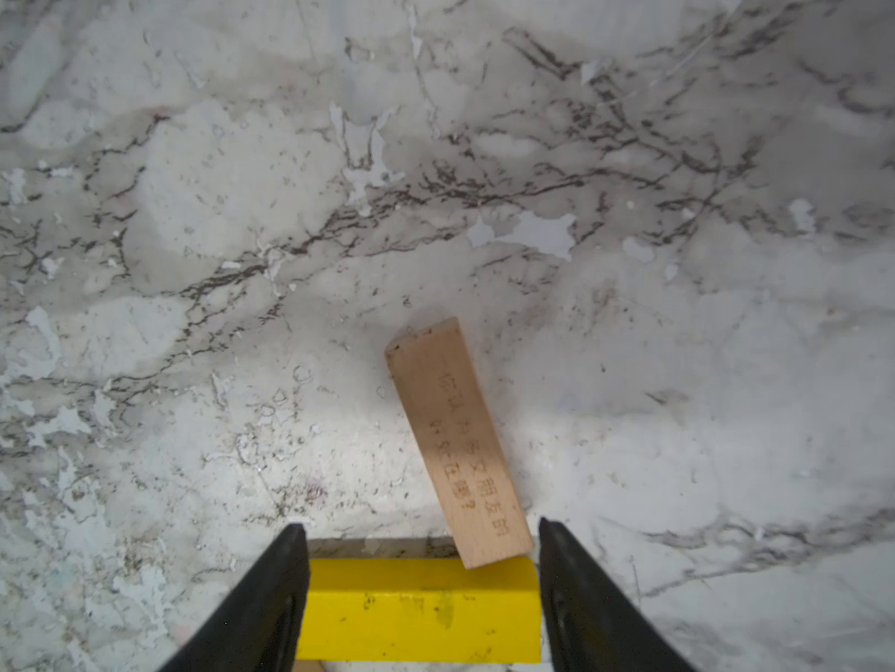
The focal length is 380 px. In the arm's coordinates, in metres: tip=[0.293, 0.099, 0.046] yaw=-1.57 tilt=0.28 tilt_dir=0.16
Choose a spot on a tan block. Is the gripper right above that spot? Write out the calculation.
Tan block: pixel (462, 443)
Spot straight below the gripper: (421, 461)
Error right in the picture ≈ 0.014 m
Error up in the picture ≈ 0.014 m
Picture right, in the arm's axes = (cos(yaw), sin(yaw)) = (cos(-1.57), sin(-1.57)) = (0.001, -1.000)
Picture up, in the arm's axes = (-sin(yaw), cos(yaw)) = (1.000, 0.001)
Move = error right * picture right + error up * picture up = 0.014 * (0.001, -1.000) + 0.014 * (1.000, 0.001) = (0.014, -0.014) m
Goal = tip + move = (0.293, 0.099) + (0.014, -0.014) = (0.307, 0.085) m
Distance to move = sqrt(0.014^2 + (-0.014)^2) = 0.01980 m
Lined up (within 0.02 m)? 0.01980 < 0.02, so yes
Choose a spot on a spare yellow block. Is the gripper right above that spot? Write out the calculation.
Spare yellow block: pixel (420, 612)
Spot straight below the gripper: (421, 461)
Error right in the picture ≈ 0.001 m
Error up in the picture ≈ -0.046 m
Picture right, in the arm's axes = (cos(yaw), sin(yaw)) = (cos(-1.57), sin(-1.57)) = (0.001, -1.000)
Picture up, in the arm's axes = (-sin(yaw), cos(yaw)) = (1.000, 0.001)
Move = error right * picture right + error up * picture up = 0.001 * (0.001, -1.000) + (-0.046) * (1.000, 0.001) = (-0.046, -0.001) m
Goal = tip + move = (0.293, 0.099) + (-0.046, -0.001) = (0.247, 0.098) m
Distance to move = sqrt((-0.046)^2 + (-0.001)^2) = 0.046 m
Lined up (within 0.02 m)? 0.046 >= 0.02, so no
